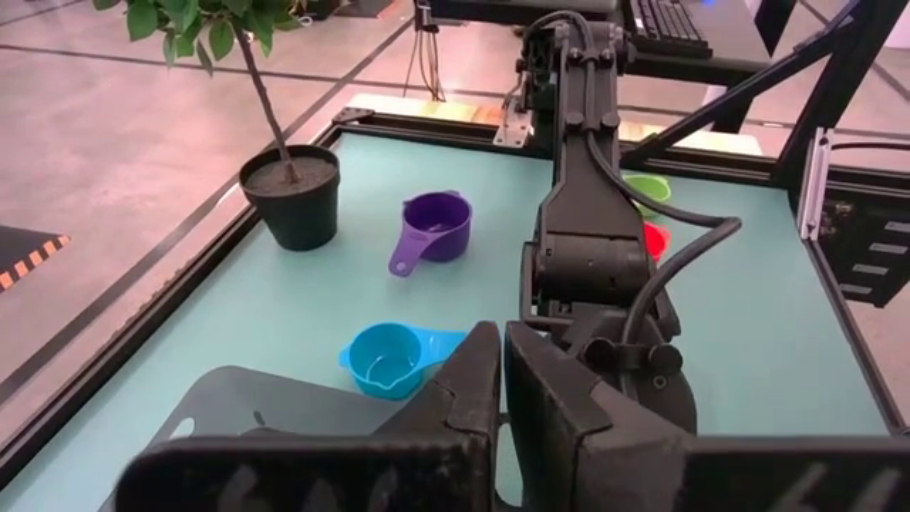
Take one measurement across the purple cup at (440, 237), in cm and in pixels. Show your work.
Actual size: about 8.3 cm
Edges: (402, 227), (467, 244)
Size in the image = sqrt((467 - 402)^2 + (244 - 227)^2) = 67 px
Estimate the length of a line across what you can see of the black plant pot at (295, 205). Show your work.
Actual size: about 10.1 cm
Edges: (248, 198), (337, 198)
Size in the image = 337 - 248 = 89 px
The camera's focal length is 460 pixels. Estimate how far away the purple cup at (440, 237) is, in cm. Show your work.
Distance from the camera = focal length * actual size / size in the image = 460 * 8.3 / 67 = 57.0 cm
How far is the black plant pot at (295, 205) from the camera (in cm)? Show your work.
Distance from the camera = focal length * actual size / size in the image = 460 * 10.1 / 89 = 52.2 cm
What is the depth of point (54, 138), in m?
2.625
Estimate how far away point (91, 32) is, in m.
3.985
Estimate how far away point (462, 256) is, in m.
0.583
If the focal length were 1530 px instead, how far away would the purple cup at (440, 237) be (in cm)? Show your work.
Distance from the camera = focal length * actual size / size in the image = 1530 * 8.3 / 67 = 189.5 cm
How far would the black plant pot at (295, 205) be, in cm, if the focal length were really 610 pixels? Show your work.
Distance from the camera = focal length * actual size / size in the image = 610 * 10.1 / 89 = 69.2 cm
